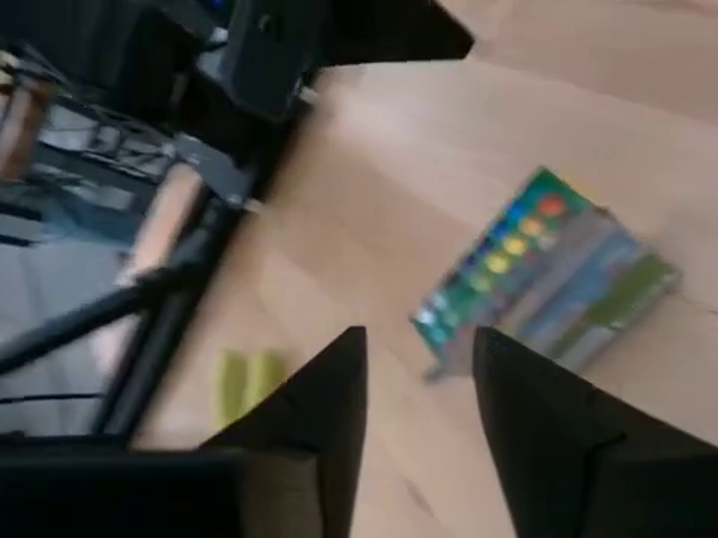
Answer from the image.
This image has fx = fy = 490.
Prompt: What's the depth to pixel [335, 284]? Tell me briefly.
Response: It's roughly 35.4 cm from the lens.

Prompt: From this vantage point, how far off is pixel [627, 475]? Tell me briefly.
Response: Its depth is about 5.2 cm.

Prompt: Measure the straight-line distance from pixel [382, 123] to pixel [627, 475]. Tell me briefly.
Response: 33.3 cm or so.

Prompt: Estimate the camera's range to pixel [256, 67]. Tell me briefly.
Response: Maybe 13.8 cm.

